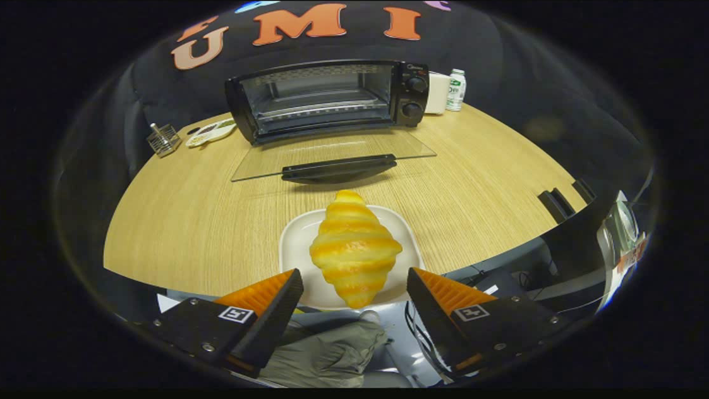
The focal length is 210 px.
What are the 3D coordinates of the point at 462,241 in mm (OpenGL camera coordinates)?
(136, -60, -231)

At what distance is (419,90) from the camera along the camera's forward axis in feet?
1.097

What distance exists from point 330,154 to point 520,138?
61.4cm

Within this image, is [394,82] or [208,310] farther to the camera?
[394,82]

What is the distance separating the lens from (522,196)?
0.288 meters

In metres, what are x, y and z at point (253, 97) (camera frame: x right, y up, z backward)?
(-0.200, 0.233, -0.329)

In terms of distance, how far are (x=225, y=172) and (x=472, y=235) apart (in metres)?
0.431

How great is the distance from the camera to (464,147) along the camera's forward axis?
0.399 metres

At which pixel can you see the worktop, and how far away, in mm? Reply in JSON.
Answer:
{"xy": [198, 214], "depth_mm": 268}

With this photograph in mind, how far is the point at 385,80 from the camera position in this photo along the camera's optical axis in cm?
34.6

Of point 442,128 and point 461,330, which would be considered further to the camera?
point 442,128

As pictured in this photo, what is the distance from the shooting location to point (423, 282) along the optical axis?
0.119m

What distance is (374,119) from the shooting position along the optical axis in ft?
1.286

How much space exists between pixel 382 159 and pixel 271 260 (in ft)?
0.658

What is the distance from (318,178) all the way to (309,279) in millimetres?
146

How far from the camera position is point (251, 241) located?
237mm

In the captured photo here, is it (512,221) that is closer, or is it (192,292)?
(192,292)

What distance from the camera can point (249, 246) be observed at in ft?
0.758

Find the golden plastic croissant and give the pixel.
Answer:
(355, 255)
